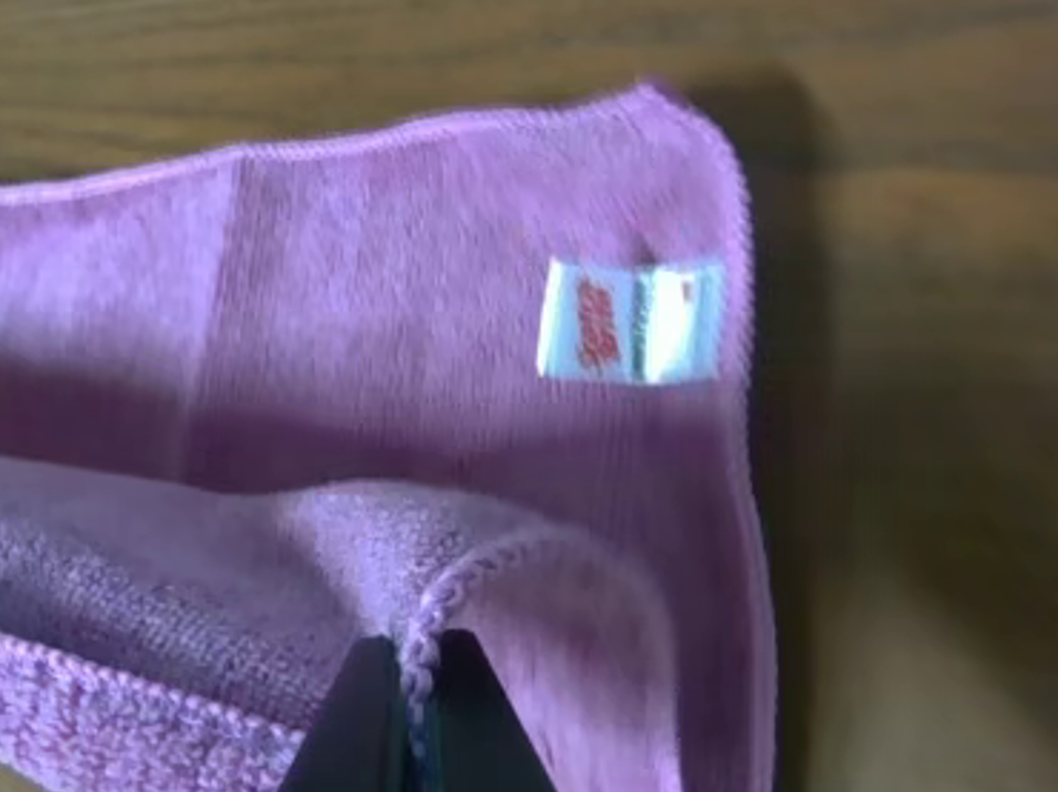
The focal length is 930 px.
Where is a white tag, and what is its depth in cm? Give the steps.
Position in the image: (627, 321)
Edge pixels: (541, 321), (722, 321)
Span in the image = 722 - 541 = 181 px
Physical span ≈ 3.5 cm
Depth = focal length × physical span / span in the image = 930 × 3.5 / 181 = 18.0 cm
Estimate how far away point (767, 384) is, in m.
0.16
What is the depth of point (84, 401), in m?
0.26
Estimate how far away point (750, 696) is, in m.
0.15
